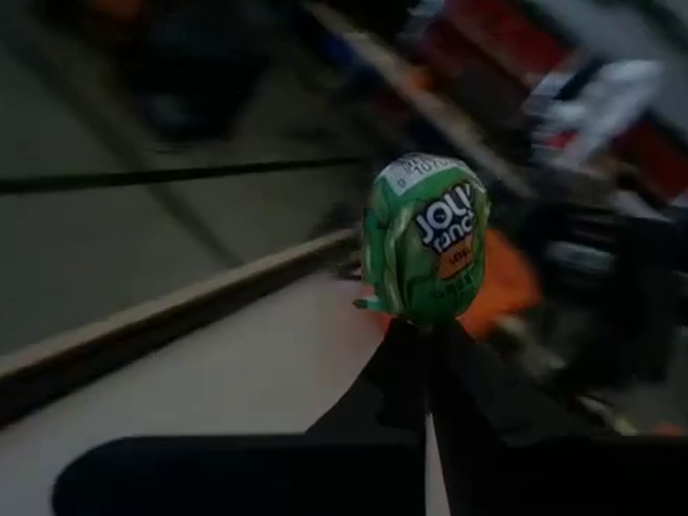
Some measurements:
Prompt: Hey, which is nearer the camera, the point at column 475, row 148 or the green wrapped lollipop? Write "missing" for anything that's not in the picture.
Response: The green wrapped lollipop.

Prompt: Tell me the distance from the viewpoint to the point at column 134, row 386. In centimeters, please. Roughly is fine. Say it as you would aloud.
Response: Thirty-three centimetres.

